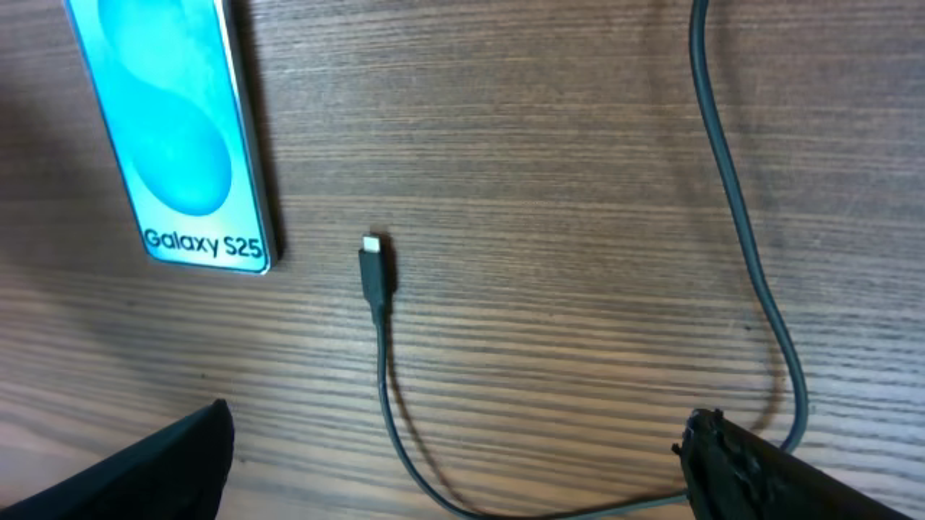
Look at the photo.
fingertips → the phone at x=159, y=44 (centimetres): 18
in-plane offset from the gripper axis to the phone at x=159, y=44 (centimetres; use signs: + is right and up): -11, 7
